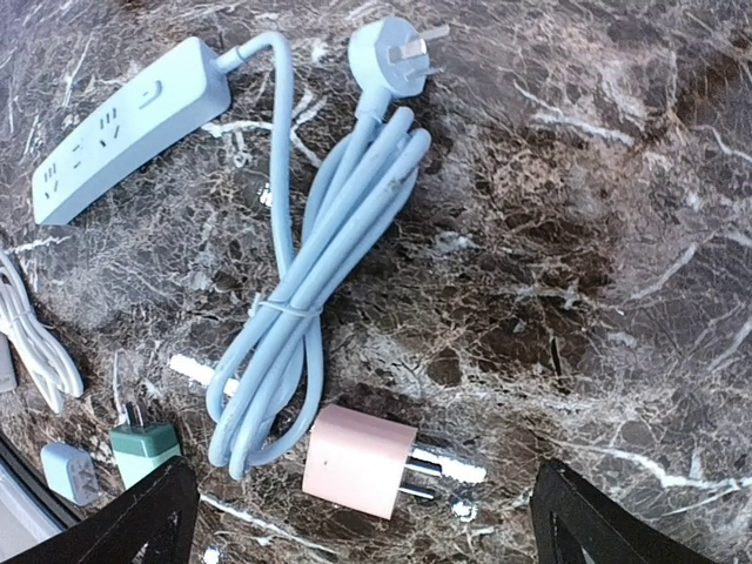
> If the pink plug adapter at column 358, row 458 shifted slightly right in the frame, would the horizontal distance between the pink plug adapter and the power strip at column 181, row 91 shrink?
no
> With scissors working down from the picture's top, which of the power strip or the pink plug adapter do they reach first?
the power strip
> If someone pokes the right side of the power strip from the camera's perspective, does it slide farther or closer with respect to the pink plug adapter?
farther
